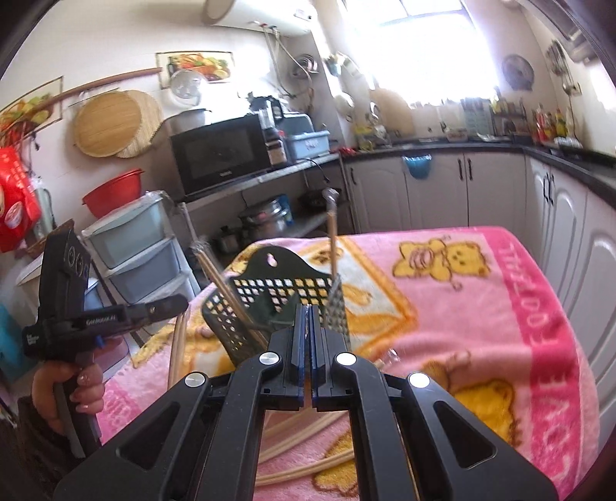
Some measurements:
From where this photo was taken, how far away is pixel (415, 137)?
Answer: 163.4 cm or so.
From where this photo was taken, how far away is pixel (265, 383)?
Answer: 7.3 cm or so.
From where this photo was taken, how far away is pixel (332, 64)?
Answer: 151.4 cm or so.
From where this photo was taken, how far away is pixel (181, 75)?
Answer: 93.1 cm or so.
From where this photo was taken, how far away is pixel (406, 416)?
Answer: 5.9 cm or so.
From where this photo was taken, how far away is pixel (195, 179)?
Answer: 81.2 cm or so.
